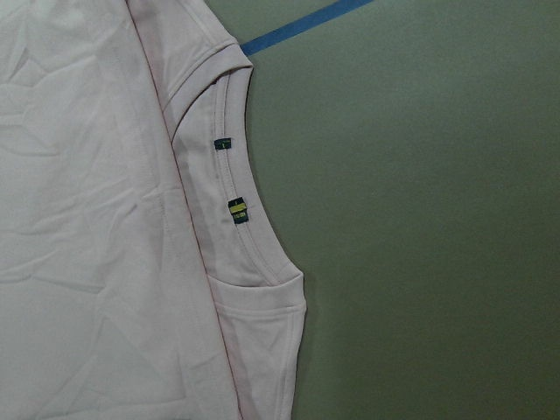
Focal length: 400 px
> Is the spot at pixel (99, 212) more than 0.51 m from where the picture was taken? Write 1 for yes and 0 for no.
0
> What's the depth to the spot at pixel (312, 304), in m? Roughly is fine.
The spot at pixel (312, 304) sits about 0.28 m away.
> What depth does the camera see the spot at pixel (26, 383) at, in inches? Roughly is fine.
About 13 in from the camera.
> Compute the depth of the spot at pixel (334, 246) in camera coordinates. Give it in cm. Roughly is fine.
Around 27 cm.
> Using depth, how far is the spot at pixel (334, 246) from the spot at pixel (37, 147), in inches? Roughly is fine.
Around 10 in, point to point.
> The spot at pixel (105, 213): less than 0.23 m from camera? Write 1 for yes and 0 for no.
0
